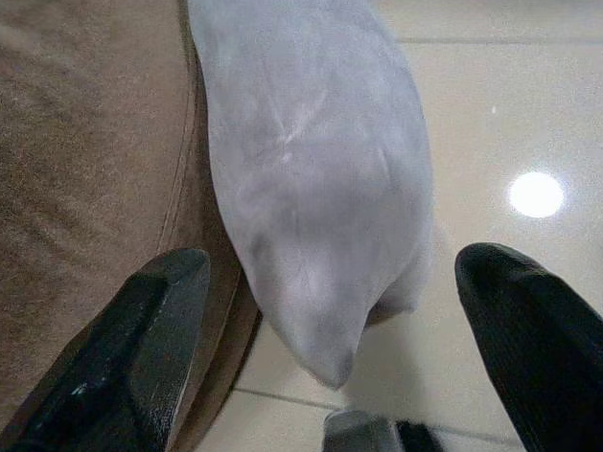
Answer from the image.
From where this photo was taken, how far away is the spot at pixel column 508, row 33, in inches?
Roughly 23.1 in from the viewpoint.
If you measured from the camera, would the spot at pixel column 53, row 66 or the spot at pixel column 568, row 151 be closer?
Closer: the spot at pixel column 53, row 66
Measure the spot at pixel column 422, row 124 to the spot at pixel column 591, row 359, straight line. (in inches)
I get 7.0 in.
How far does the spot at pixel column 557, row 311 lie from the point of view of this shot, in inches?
I'd estimate 2.6 in.
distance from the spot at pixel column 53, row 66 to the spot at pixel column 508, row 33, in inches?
Somewhere around 24.2 in.
